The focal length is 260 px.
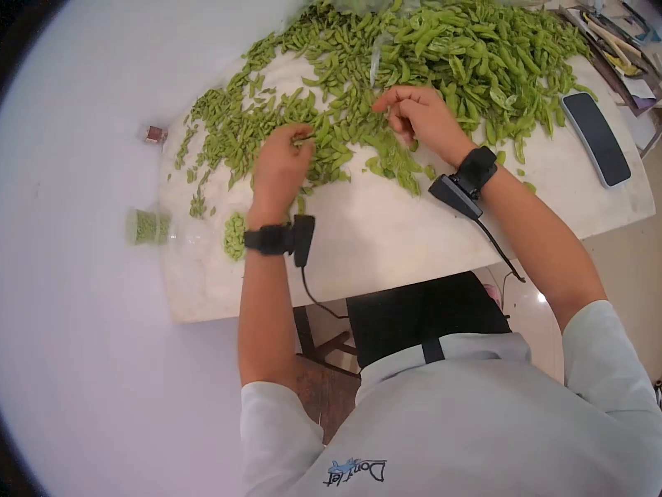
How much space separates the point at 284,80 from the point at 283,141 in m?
0.277

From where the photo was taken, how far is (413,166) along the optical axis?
339 mm

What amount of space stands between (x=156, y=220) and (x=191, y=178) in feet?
0.497

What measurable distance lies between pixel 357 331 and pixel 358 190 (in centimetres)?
27.2

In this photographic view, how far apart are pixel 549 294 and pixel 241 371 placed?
0.401 metres

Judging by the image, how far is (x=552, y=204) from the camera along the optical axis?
24.4 centimetres

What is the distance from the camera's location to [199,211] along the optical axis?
22.73 inches

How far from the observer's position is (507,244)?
0.870 ft

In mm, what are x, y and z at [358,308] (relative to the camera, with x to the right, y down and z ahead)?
(52, 116, 481)

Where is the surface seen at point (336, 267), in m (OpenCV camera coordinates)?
(0.008, 0.030, 0.405)

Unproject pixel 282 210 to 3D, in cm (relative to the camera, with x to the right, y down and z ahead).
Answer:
(-6.3, -4.9, 32.1)

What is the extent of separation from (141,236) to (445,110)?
716 mm

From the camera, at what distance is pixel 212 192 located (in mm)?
557

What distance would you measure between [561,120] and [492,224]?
21.8cm

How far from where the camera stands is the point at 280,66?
0.478 m

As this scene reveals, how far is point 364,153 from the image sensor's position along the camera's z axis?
37.6 cm

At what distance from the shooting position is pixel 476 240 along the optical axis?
302 millimetres

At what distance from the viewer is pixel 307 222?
1.128ft
